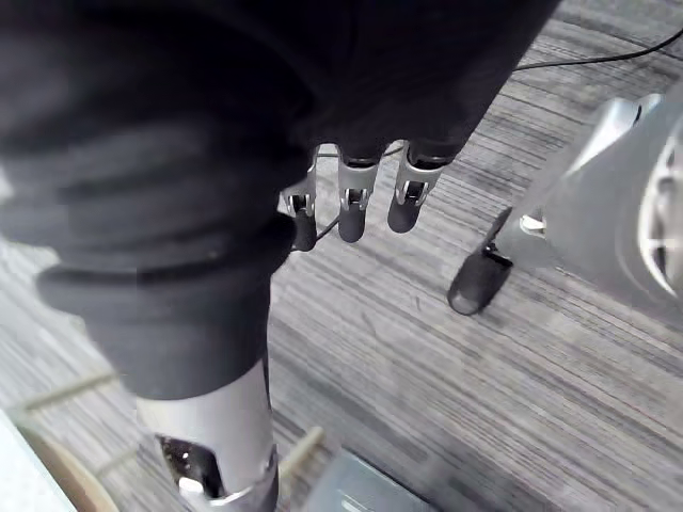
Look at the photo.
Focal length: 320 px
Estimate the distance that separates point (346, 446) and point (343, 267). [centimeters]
Approx. 37.5 cm
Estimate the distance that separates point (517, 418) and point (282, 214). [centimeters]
Approx. 65.5 cm
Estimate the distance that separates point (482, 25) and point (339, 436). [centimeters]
Approx. 74.0 cm
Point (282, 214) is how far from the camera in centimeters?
Approx. 6.8 cm
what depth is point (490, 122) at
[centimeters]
Approx. 55.0 cm
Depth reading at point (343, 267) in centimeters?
Approx. 65.6 cm
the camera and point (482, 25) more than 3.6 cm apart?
Yes
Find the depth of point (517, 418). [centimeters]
Approx. 56.3 cm
